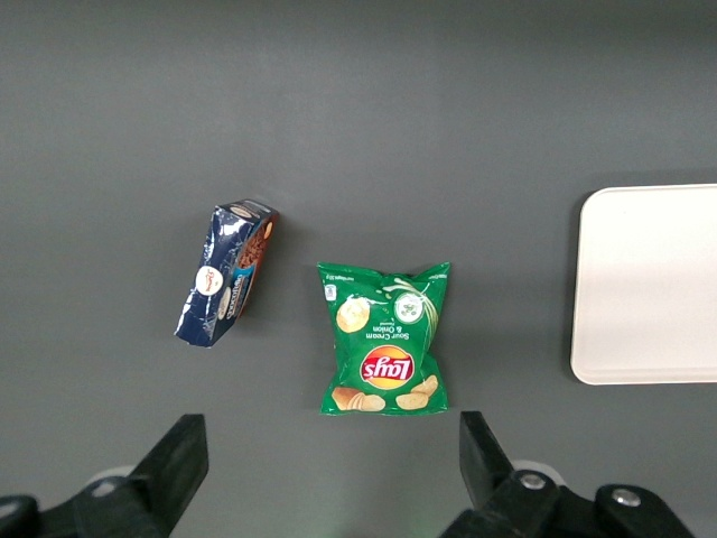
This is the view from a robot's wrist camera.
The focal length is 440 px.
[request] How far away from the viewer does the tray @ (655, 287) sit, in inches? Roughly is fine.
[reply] Roughly 22 inches.
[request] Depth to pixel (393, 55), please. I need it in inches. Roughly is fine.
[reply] Roughly 20 inches.
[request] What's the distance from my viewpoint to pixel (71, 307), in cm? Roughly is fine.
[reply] Roughly 57 centimetres.
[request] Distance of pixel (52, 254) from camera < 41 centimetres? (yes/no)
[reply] No.
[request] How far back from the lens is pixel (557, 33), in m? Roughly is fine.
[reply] Roughly 0.50 metres.
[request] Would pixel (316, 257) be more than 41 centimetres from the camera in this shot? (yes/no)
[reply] Yes.
